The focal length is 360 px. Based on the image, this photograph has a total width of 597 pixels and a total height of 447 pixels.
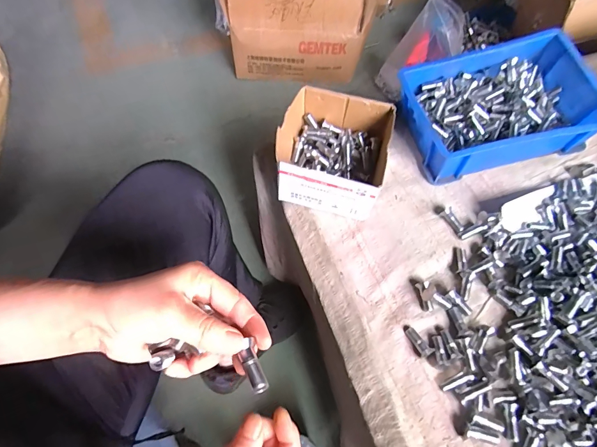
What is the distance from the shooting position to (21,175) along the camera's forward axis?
35.30 inches

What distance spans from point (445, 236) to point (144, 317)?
40.2cm

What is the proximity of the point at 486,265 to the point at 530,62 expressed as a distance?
35.3 centimetres

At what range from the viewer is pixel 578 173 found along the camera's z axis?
1.809ft

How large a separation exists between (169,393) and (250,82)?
0.85 metres

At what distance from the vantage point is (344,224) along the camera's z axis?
19.94 inches

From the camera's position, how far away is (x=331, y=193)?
46.7 centimetres

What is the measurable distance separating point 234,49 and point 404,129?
0.64m

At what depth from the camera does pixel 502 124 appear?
1.763 feet

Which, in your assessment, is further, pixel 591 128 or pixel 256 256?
pixel 256 256

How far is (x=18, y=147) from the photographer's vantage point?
3.097 ft

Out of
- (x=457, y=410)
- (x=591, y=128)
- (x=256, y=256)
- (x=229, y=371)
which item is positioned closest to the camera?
(x=457, y=410)

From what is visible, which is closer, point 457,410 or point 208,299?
point 208,299

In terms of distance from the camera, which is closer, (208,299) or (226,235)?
(208,299)

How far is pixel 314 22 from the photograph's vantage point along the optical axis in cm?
94.2

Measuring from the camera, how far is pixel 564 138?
50.8 cm

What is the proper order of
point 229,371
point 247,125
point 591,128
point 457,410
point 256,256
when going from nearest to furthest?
point 457,410 → point 591,128 → point 229,371 → point 256,256 → point 247,125

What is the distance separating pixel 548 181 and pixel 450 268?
218 mm

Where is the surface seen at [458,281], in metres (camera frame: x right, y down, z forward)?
(0.209, 0.076, 0.475)

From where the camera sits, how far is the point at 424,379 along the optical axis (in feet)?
1.34

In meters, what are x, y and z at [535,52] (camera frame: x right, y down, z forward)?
(0.365, -0.264, 0.566)

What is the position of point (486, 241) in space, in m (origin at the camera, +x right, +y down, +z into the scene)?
(0.252, 0.024, 0.491)

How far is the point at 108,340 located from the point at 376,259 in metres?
0.33
